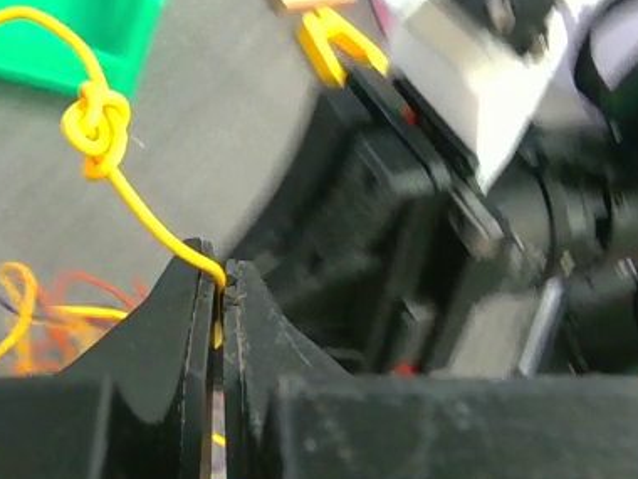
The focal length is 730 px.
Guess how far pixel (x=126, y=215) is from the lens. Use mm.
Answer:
419
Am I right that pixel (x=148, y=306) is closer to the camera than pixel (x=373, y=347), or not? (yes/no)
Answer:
Yes
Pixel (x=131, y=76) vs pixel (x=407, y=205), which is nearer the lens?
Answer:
pixel (x=407, y=205)
